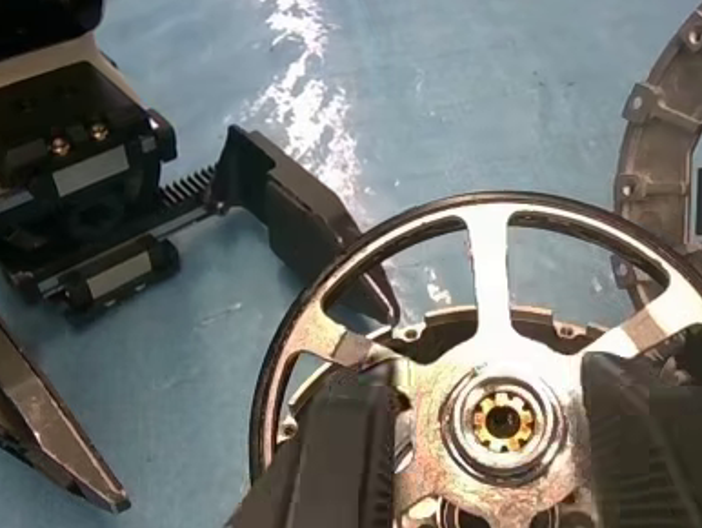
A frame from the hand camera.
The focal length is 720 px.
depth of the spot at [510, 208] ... 112 mm.
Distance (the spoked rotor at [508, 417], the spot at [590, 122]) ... 182 mm.
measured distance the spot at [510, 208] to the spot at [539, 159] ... 144 mm.
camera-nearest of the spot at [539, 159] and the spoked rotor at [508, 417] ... The spoked rotor at [508, 417].
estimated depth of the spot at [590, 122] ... 257 mm.
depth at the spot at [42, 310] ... 230 mm.
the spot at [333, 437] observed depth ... 77 mm.
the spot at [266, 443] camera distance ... 109 mm.
